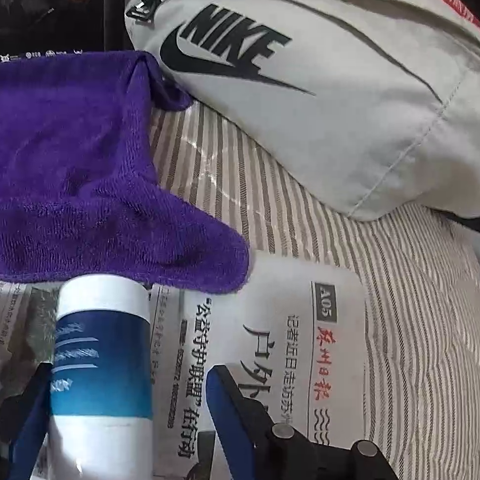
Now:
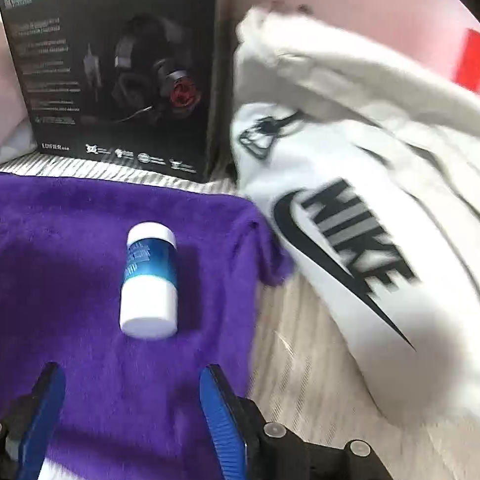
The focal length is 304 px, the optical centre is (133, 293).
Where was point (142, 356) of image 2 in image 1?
[43, 157]
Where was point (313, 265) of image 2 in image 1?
[201, 77]
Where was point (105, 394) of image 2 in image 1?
[6, 189]
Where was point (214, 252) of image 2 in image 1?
[112, 91]
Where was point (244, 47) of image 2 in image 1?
out of view
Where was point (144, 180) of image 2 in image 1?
hidden
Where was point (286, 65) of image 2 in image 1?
out of view
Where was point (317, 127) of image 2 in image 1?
out of view
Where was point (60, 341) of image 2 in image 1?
out of view
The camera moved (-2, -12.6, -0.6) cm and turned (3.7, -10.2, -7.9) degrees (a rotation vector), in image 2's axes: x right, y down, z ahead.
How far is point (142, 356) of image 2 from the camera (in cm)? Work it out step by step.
Same point in image 1: (43, 157)
Lens distortion: too large to triangulate
Depth ≈ 20.0 cm
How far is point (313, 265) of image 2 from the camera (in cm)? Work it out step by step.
Same point in image 1: (201, 77)
Lens distortion: too large to triangulate
Depth ≈ 19.3 cm
